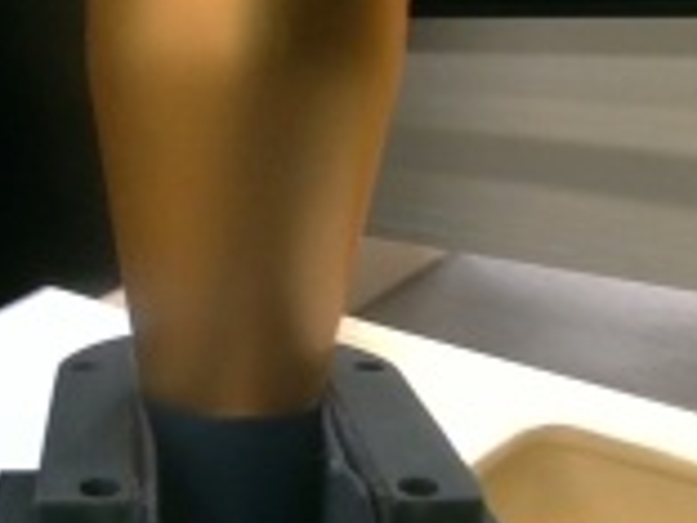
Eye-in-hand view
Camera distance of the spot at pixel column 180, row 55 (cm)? ~6.4 centimeters
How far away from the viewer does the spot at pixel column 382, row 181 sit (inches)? ~68.8 inches
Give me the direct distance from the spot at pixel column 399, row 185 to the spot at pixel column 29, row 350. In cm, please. ~124.4 centimeters
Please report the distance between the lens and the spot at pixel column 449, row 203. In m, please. ~1.689 meters
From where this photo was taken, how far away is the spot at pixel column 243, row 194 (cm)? ~6.8 centimeters
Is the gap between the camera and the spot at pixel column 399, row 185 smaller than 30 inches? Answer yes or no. no
